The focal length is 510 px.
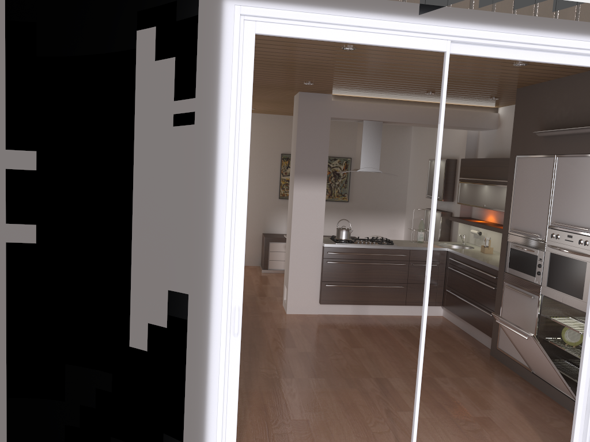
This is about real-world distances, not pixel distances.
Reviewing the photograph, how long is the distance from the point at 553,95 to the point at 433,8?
2331mm

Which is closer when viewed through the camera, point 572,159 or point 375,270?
point 572,159

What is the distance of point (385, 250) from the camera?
20.8 feet

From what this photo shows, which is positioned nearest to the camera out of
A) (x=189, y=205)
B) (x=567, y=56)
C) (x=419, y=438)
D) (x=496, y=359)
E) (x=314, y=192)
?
(x=189, y=205)

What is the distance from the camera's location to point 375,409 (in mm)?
3929

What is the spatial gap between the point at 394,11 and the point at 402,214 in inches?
278

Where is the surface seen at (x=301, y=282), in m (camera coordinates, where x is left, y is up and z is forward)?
(-0.08, -0.76, 6.30)

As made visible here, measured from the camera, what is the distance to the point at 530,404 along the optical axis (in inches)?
164

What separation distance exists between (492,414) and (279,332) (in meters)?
2.38

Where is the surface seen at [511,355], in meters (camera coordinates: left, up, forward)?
(-2.09, -1.30, 4.92)

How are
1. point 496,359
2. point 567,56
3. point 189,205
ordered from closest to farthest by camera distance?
point 189,205 < point 567,56 < point 496,359

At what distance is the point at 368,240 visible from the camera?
665 cm

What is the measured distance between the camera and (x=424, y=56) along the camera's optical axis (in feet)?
12.6

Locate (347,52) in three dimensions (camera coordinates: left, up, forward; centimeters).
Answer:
(-40, 128, 387)

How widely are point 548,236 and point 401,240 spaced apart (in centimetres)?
258

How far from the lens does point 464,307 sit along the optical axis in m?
5.94

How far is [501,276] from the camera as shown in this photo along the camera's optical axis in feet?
16.8

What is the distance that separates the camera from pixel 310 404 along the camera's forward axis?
3.94 meters

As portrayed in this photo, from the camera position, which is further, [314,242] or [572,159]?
[314,242]

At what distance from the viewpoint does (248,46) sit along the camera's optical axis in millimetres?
2587

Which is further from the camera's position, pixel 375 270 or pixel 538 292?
pixel 375 270

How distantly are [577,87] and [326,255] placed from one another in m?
3.19

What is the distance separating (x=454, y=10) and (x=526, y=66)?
163cm
